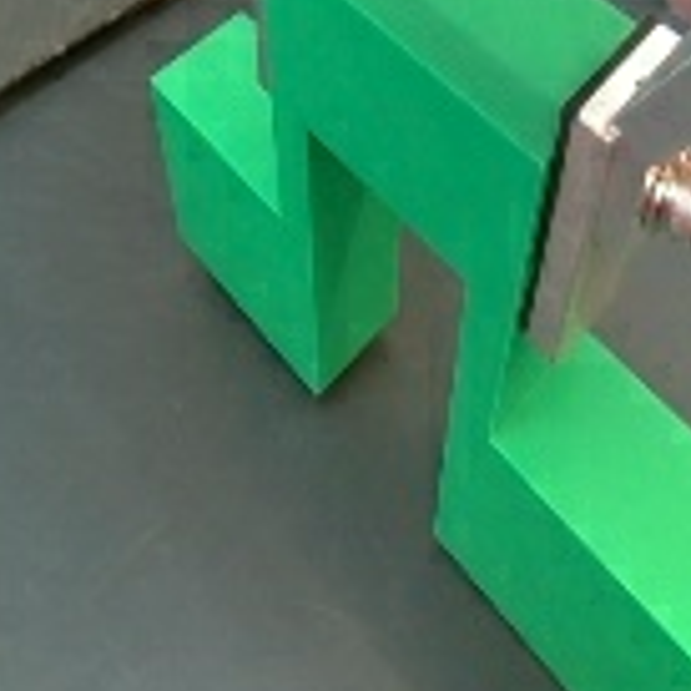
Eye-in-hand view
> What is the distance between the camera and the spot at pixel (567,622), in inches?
6.7 in
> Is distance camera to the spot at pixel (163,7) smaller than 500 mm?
yes
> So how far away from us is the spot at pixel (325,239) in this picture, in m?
0.187 m
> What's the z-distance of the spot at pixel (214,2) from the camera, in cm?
30.6 cm
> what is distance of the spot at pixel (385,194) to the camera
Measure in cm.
15.1 cm
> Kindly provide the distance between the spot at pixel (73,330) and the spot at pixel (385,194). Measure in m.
0.120 m
